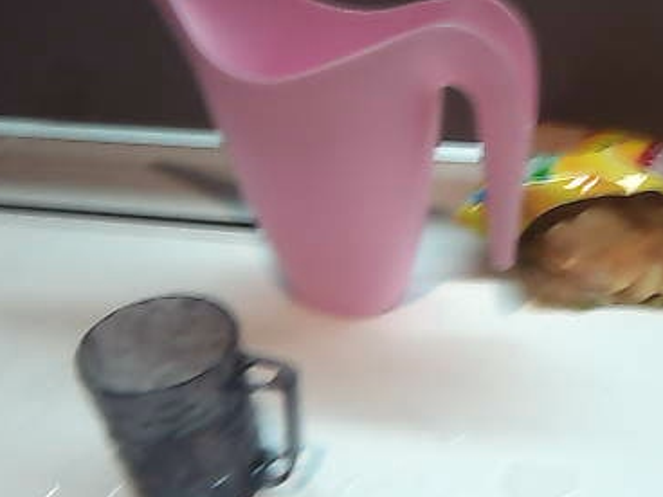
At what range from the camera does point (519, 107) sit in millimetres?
434

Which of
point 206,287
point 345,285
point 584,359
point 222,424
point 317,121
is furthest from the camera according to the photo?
point 206,287

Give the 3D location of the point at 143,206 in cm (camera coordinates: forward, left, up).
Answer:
(73.4, 16.0, 3.6)

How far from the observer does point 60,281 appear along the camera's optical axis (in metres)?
0.646

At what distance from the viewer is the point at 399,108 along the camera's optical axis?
455 mm

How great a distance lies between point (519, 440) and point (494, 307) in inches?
4.92

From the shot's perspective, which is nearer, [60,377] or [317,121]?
[317,121]

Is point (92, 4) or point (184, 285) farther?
point (92, 4)

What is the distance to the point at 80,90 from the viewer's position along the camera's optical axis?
2.691ft

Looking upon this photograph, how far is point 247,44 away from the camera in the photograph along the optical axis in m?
0.537

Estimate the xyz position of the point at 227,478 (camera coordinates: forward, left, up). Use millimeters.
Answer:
(425, 53, -118)

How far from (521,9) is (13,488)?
0.469m

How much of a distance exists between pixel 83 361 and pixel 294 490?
0.129 m

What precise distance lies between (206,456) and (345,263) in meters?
0.166

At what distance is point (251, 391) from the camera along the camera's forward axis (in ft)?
1.387

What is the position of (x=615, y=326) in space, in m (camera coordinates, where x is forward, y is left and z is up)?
(0.522, -0.187, -0.051)

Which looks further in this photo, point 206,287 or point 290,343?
point 206,287

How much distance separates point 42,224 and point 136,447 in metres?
0.371

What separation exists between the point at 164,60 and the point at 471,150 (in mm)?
286

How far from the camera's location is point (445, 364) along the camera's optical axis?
51.3 centimetres

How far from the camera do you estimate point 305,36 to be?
0.543 metres

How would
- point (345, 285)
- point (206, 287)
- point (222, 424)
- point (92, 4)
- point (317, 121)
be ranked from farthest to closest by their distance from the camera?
point (92, 4)
point (206, 287)
point (345, 285)
point (317, 121)
point (222, 424)

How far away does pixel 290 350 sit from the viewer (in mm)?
545
